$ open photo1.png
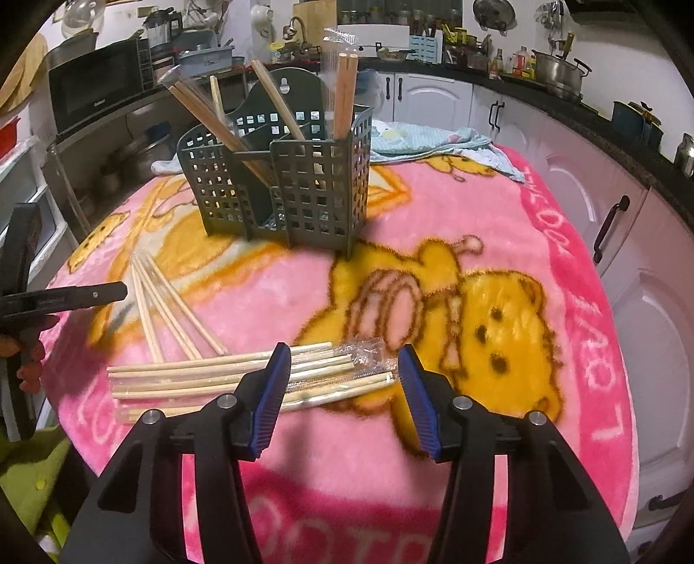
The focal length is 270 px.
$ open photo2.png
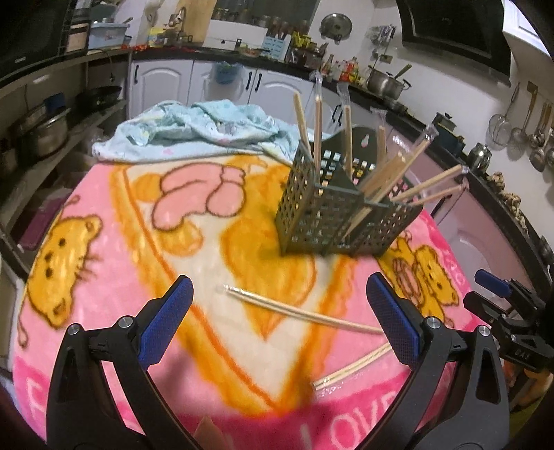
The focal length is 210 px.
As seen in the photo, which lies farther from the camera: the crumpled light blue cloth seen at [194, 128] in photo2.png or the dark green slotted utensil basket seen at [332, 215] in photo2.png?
I'd go with the crumpled light blue cloth.
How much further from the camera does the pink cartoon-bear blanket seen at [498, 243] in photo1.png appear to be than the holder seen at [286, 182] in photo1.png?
Roughly 4.5 cm farther from the camera.
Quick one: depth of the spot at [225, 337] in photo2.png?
I'd say 17.2 cm.
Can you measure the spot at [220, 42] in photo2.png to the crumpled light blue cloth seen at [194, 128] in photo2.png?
Estimated: 159.5 cm.
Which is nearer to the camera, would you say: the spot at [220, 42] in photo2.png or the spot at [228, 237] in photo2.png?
The spot at [228, 237] in photo2.png is nearer.
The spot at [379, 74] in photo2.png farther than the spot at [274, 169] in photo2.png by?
The spot at [379, 74] in photo2.png is farther by 53.8 cm.
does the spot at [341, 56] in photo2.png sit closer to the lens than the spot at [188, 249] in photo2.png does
nope
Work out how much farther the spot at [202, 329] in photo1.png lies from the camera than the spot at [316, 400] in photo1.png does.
About 3.8 cm further away.
